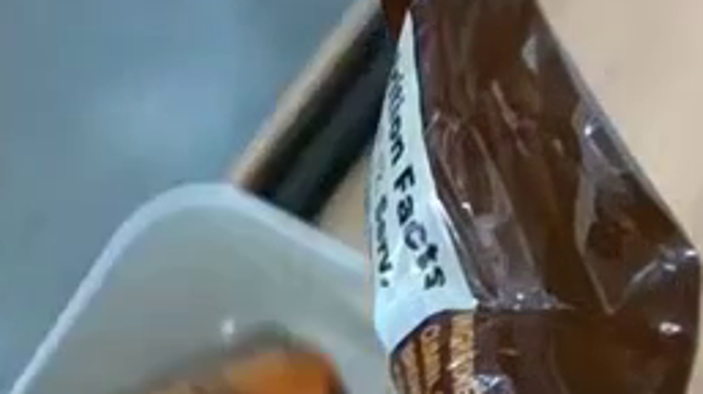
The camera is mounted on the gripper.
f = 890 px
Is pixel (113, 220) or is pixel (644, 283) the farther one from the camera?

pixel (113, 220)

Is pixel (649, 354) or is pixel (266, 135) the farther one from the camera?

pixel (266, 135)

Is pixel (496, 299) or is pixel (315, 6) the farther one from the camera?

pixel (315, 6)

how far away is pixel (496, 299) from pixel (266, 135)

~23.0 cm

camera to pixel (430, 31) distance pls

~9.0 cm

